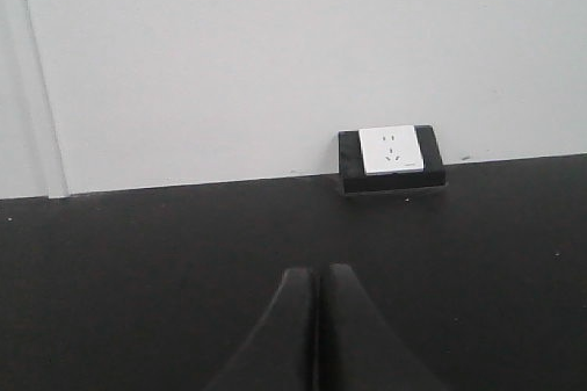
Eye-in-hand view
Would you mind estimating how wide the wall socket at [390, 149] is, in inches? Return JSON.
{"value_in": 3.3}

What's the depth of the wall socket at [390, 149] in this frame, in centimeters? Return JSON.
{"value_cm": 84.1}

